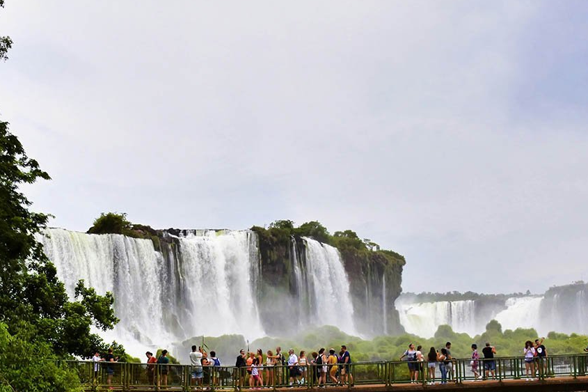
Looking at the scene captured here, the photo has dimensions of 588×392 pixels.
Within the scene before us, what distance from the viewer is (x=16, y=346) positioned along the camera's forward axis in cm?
1443

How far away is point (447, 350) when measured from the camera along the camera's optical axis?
2266 cm

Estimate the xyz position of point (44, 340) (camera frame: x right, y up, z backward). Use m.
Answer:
(-7.45, -4.31, -20.45)

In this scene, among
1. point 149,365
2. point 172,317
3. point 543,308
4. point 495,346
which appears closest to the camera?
point 149,365

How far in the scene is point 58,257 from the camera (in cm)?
3603

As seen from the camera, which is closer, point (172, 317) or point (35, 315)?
point (35, 315)

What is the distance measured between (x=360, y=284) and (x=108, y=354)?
159 feet

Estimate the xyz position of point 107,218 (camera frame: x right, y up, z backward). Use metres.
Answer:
(-14.58, -1.75, -53.97)

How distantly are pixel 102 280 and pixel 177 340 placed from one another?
858cm

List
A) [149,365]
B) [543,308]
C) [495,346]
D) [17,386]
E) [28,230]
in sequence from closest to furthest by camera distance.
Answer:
[17,386]
[149,365]
[28,230]
[495,346]
[543,308]

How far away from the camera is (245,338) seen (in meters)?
50.8

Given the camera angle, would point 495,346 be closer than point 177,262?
No

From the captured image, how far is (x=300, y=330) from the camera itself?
5883cm

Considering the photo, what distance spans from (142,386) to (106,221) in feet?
120

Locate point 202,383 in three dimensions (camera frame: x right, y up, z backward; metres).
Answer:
(-2.58, -5.32, -19.34)

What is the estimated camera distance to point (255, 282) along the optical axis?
5392 centimetres

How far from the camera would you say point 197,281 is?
4722 centimetres

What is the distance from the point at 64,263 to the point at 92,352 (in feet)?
50.0

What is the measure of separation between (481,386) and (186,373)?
8.96m

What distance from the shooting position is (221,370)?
20.0 meters

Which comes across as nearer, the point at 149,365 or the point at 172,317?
the point at 149,365

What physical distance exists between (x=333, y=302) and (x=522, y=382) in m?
41.1

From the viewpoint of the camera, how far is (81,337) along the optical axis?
22.3m
